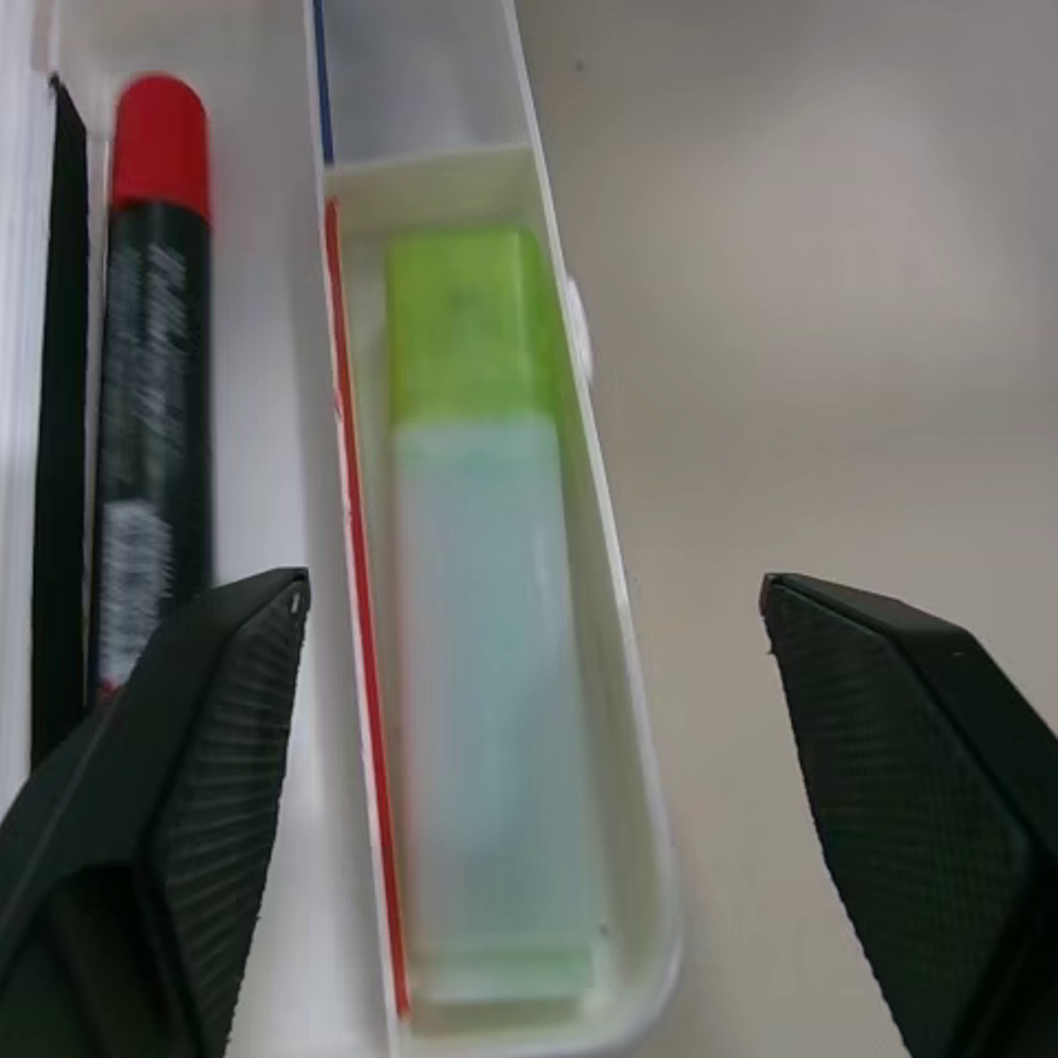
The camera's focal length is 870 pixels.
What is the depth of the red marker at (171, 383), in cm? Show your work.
Actual span ~ 1.6 cm
Endpoints: (100, 383), (210, 383)
Span in the image = 210 - 100 = 110 px
Depth = focal length * actual span / span in the image = 870 * 1.6 / 110 = 12.7 cm
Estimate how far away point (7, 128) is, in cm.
14.7
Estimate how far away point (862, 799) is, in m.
0.08
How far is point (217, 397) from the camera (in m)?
0.15
